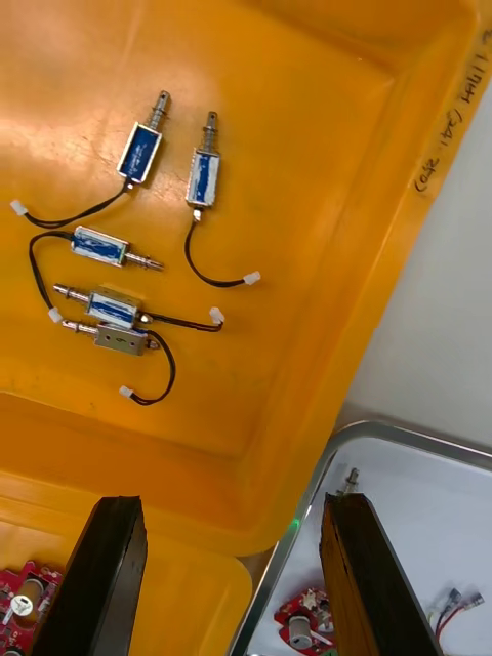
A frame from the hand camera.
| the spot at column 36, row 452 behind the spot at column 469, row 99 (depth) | 4.3 centimetres |
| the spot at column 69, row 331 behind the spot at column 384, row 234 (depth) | 6.4 centimetres |
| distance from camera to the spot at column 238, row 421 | 27.8 centimetres |
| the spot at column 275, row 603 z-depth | 31.4 centimetres |
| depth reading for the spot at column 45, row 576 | 28.5 centimetres |
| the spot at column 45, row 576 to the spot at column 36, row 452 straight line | 12.7 centimetres |
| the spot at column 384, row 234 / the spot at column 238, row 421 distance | 15.7 centimetres |
